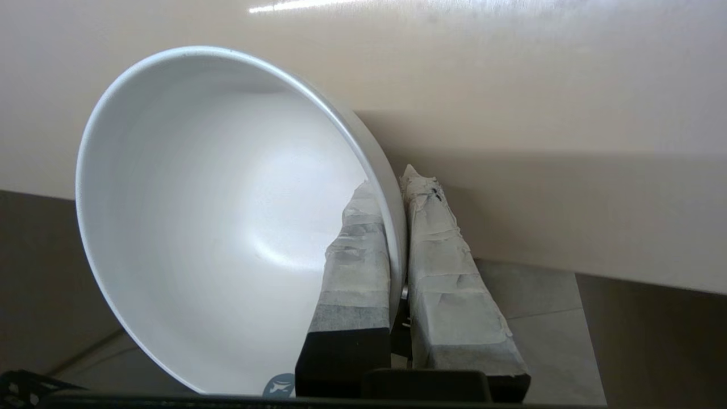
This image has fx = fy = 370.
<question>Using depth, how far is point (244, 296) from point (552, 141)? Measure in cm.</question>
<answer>15 cm.</answer>
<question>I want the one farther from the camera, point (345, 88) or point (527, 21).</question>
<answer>Point (345, 88).</answer>
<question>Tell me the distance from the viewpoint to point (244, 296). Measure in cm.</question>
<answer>17 cm.</answer>
